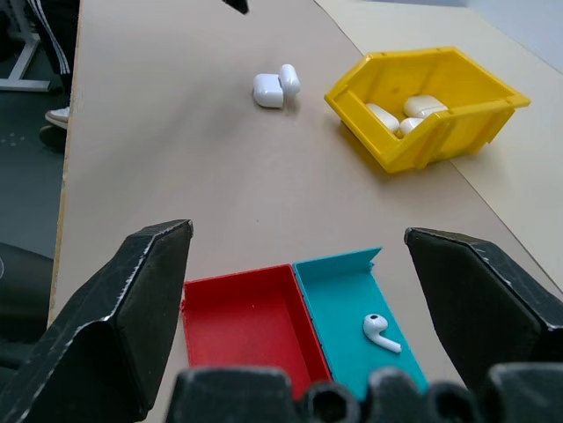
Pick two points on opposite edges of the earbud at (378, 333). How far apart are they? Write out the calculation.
True span ≈ 2.5 cm
Endpoints: (368, 314), (387, 349)
Span in pixels = sqrt((387 - 368)^2 + (349 - 314)^2) = 40 px
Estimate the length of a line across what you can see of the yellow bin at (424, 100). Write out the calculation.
True span ≈ 15.3 cm
Endpoints: (381, 53), (473, 152)
Span in pixels = sqrt((473 - 381)^2 + (152 - 53)^2) = 135 px
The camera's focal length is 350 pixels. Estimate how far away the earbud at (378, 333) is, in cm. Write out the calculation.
Depth = focal length * true span / span in pixels = 350 * 2.5 / 40 = 21.9 cm
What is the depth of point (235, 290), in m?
0.23
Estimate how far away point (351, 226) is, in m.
0.30
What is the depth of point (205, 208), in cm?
29.2
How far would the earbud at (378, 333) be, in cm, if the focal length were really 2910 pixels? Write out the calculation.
Depth = focal length * true span / span in pixels = 2910 * 2.5 / 40 = 181.9 cm
